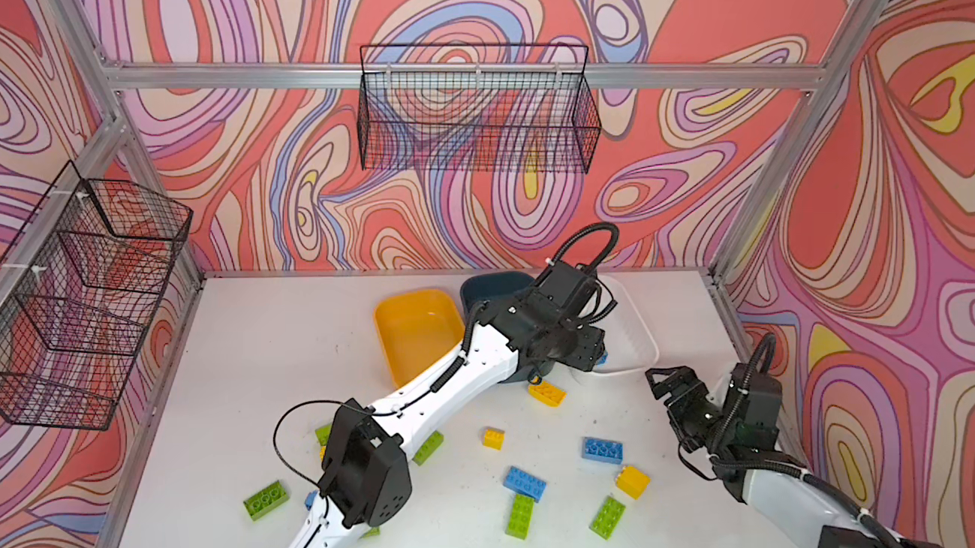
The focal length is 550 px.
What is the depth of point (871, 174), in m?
0.855
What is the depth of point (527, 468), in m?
0.937
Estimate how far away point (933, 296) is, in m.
0.736
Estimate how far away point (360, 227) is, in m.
1.197
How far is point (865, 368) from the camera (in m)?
0.855
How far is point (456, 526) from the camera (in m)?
0.878
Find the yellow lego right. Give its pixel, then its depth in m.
(631, 480), 0.909 m
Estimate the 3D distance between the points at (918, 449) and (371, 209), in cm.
99.3
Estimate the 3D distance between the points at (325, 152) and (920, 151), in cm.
94.1
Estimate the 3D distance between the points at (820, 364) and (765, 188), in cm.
37.0
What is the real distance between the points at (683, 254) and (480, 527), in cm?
80.9
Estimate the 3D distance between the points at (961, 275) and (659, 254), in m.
0.609
